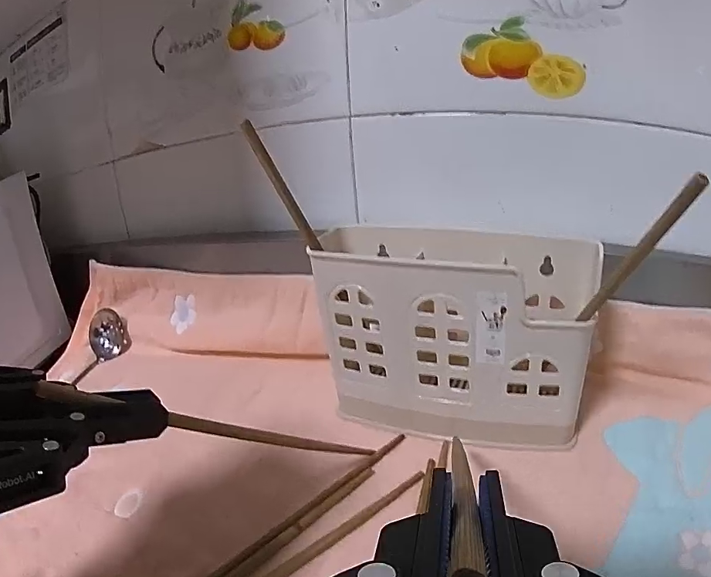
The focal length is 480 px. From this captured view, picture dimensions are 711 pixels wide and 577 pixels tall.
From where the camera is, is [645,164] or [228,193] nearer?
[645,164]

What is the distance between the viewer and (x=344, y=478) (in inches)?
12.23

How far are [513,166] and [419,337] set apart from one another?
172 millimetres

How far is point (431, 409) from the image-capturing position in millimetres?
331

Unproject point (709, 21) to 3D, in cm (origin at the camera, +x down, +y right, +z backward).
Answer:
(-22.9, 25.2, -25.2)

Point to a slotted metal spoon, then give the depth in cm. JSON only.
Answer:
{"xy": [106, 339], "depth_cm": 53.6}

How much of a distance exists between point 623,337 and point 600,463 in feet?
0.386

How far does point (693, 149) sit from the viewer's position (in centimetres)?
30.0

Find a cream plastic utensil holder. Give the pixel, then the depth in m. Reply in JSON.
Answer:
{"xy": [453, 350], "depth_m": 0.302}

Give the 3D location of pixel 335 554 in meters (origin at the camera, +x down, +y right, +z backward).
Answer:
(0.158, -0.018, -0.256)

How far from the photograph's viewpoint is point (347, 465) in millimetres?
326

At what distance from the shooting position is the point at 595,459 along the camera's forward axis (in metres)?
0.291

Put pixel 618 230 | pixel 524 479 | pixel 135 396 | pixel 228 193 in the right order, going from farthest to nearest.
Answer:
pixel 228 193 → pixel 618 230 → pixel 524 479 → pixel 135 396

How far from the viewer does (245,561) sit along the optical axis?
0.847 feet

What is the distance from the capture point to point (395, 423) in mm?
353

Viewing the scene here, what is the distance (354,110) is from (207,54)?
0.583 ft

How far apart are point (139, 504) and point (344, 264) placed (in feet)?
0.781

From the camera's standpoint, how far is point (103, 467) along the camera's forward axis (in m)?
0.356

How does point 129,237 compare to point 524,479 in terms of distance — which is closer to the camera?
point 524,479
